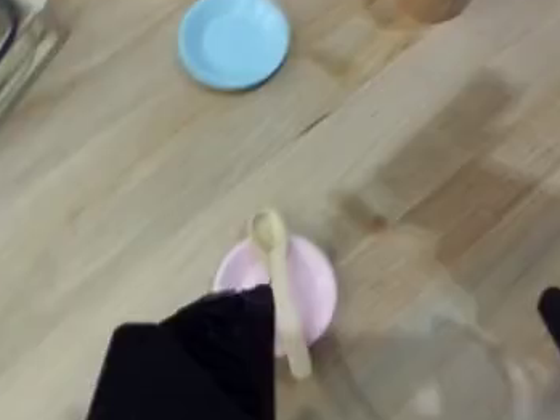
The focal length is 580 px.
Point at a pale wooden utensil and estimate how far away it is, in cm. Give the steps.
Position in the image: (268, 233)
Opposite edges: (262, 210), (306, 376)
Size in pixels = sqrt((306 - 262)^2 + (376 - 210)^2) = 172 px
Real size ≈ 11.0 cm
Distance from the camera = focal length * real size / size in pixels = 580 * 11.0 / 172 = 37.1 cm
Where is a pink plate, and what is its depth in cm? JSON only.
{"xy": [243, 270], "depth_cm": 38.4}
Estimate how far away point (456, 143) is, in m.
0.414
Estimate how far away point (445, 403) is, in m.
0.370
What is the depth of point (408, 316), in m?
0.384
